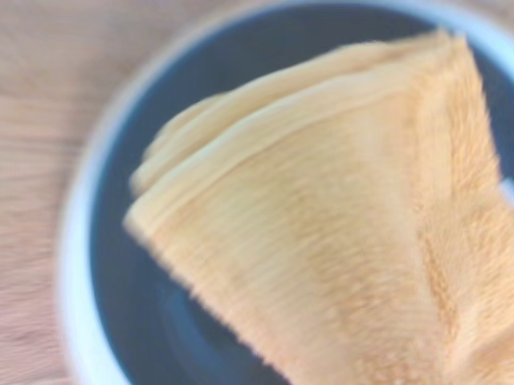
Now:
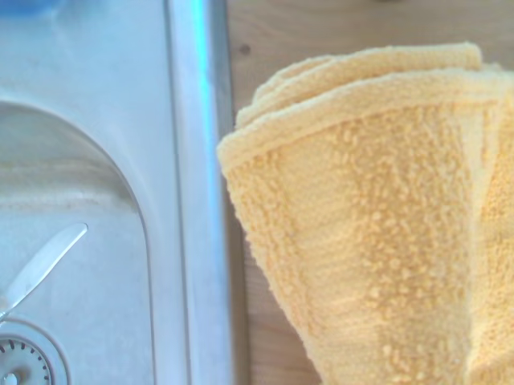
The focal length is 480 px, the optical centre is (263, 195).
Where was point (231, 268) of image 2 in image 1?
out of view
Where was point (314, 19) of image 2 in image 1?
out of view
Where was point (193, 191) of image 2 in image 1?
out of view
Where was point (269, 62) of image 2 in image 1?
out of view
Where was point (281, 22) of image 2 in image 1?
out of view
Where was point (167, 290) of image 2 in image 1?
out of view
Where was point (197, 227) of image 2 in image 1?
out of view
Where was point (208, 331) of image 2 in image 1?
out of view
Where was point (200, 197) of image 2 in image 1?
out of view
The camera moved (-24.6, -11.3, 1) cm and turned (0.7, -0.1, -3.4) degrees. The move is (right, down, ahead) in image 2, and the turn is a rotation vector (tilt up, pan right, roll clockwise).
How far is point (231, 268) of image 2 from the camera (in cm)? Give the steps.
In image 1: out of view, so can't triangulate
Depth by eye ~ 23.0 cm
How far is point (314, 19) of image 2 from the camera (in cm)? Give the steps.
In image 1: out of view, so can't triangulate
Depth by eye ~ 23.4 cm
